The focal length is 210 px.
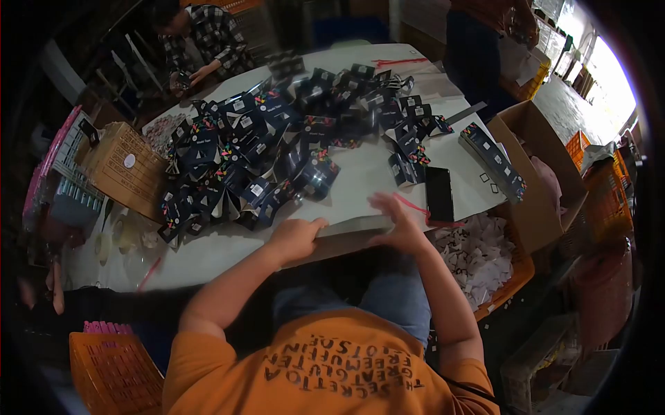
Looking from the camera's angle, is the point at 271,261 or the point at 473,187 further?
the point at 473,187

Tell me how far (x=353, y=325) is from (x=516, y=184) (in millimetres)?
606

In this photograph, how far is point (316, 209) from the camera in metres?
0.52

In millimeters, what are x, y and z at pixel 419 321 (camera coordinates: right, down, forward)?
(221, 261, 421)

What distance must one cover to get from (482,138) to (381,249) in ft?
1.51

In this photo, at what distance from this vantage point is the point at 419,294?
447mm

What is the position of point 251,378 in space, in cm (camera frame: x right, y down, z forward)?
(-8.6, 19.3, 17.6)

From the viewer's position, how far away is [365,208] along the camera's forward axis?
507 mm

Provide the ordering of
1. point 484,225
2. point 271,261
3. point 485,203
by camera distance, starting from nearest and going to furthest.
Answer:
1. point 271,261
2. point 485,203
3. point 484,225

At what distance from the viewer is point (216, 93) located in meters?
0.74

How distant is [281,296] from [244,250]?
0.529 feet

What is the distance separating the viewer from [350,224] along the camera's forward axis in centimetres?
41.8

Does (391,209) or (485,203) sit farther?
(485,203)

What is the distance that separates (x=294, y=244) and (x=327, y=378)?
23.8 centimetres

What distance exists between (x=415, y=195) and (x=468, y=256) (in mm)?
515

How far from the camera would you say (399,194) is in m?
0.50

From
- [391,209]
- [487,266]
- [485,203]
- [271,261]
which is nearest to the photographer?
[271,261]

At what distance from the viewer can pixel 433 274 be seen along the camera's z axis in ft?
1.16

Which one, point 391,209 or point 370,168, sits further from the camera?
point 370,168

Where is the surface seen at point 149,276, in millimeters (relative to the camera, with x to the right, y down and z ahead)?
(-584, 216, 494)

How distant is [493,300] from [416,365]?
666 millimetres

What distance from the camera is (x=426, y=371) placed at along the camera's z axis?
8.35 inches

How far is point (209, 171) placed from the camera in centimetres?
49.4
